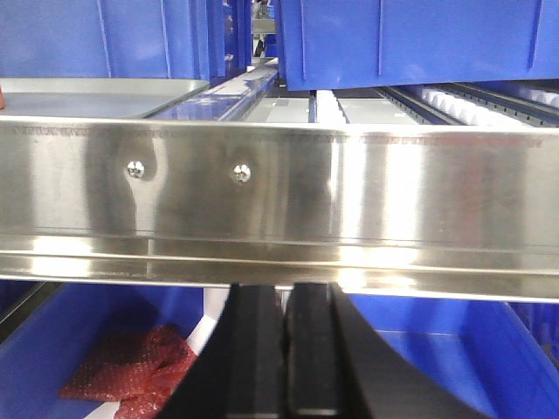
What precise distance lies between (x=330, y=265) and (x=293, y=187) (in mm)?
50

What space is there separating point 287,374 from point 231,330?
0.02 metres

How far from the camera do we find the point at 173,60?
47.0 cm

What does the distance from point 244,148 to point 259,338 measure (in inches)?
5.94

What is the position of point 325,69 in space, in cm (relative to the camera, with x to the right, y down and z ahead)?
(6.3, -17.4, 59.5)

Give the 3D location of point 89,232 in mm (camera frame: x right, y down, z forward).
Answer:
(-111, 22, 253)

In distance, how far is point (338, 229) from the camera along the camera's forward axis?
0.782 feet

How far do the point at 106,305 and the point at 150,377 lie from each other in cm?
22.2

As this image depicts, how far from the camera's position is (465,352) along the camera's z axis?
0.85 meters

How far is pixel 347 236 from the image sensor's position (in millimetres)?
239

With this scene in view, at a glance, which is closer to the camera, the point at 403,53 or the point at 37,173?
the point at 37,173

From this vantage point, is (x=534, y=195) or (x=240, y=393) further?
(x=534, y=195)

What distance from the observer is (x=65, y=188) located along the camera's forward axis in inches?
9.64

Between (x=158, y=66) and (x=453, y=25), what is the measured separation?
0.38m

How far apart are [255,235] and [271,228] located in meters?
0.01

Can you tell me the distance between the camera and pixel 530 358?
65.0 centimetres

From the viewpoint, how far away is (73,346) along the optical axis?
78.2 cm

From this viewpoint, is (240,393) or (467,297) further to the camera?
(467,297)

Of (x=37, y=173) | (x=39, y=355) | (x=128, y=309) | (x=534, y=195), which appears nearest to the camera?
(x=534, y=195)

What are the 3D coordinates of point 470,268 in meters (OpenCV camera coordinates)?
(0.102, 0.040, 0.233)

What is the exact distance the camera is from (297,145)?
0.22m

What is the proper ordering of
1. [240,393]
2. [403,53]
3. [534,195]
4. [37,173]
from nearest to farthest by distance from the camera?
1. [240,393]
2. [534,195]
3. [37,173]
4. [403,53]

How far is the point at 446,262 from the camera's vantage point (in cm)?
23.5
